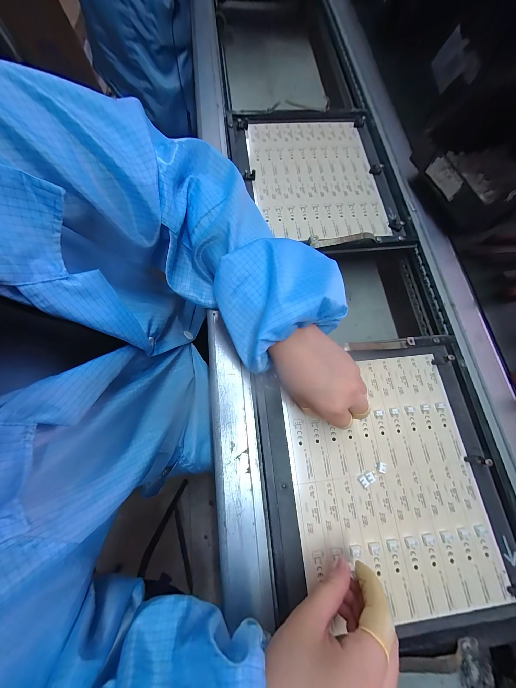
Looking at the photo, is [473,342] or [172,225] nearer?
[172,225]

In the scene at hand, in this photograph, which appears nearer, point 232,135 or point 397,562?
point 397,562

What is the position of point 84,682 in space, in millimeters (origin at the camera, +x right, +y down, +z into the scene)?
(-134, 261, 173)

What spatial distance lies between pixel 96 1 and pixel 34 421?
992 millimetres

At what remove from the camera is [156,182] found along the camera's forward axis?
0.633ft

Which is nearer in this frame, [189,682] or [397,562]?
[189,682]

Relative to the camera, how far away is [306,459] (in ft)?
0.855

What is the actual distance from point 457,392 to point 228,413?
29.4cm

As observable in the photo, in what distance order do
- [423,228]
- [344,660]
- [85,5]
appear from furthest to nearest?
[85,5] → [423,228] → [344,660]

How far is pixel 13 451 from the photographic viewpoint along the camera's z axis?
151mm

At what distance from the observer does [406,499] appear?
9.90 inches

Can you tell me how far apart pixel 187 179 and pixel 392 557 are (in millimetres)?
452

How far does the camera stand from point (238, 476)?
9.55 inches

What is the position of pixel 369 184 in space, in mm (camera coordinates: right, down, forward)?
(194, -279, 391)

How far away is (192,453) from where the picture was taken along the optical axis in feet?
1.438

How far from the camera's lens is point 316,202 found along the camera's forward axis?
0.374 m

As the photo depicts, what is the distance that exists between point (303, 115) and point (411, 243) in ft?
1.126

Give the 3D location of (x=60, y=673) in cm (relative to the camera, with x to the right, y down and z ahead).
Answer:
(-15.0, 25.0, 17.0)

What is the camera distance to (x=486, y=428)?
278 mm

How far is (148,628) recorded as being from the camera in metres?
0.201

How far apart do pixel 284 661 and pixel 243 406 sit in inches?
7.37

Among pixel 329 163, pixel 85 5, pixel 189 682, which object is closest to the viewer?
pixel 189 682

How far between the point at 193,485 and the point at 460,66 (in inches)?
55.01
